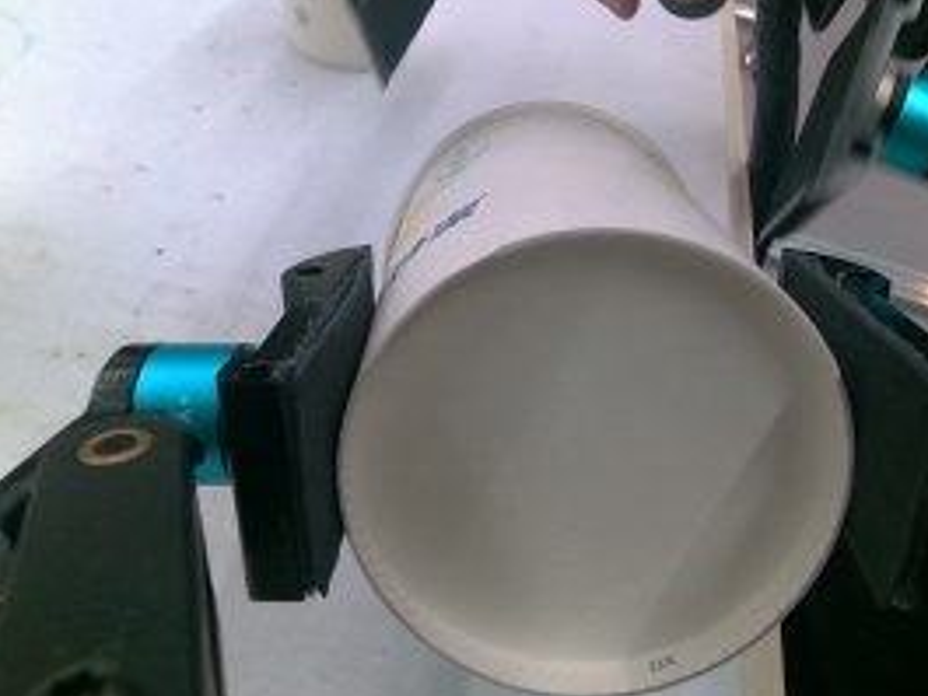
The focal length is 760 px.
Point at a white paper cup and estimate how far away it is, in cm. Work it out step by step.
Pixel: (593, 466)
Opposite edges: (378, 588), (747, 260)
Apparent size = √((747 − 378)² + (588 − 260)²) = 494 px
Actual size ≈ 4.9 cm
Depth = focal length × actual size / apparent size = 760 × 4.9 / 494 = 7.5 cm
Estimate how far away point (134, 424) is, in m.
0.065
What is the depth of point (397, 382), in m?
0.070
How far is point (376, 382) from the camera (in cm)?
7.0
